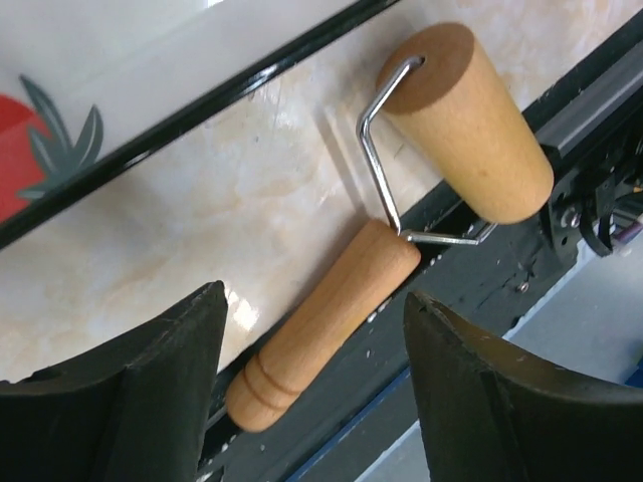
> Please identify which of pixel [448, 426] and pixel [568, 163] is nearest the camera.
When pixel [448, 426] and pixel [568, 163] are compared by distance to the camera, the closer is pixel [448, 426].
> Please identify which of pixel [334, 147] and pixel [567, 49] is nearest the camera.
When pixel [334, 147] and pixel [567, 49] are compared by distance to the camera, the closer is pixel [334, 147].
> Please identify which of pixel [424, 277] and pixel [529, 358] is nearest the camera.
When pixel [424, 277] and pixel [529, 358] are compared by distance to the camera, the closer is pixel [529, 358].
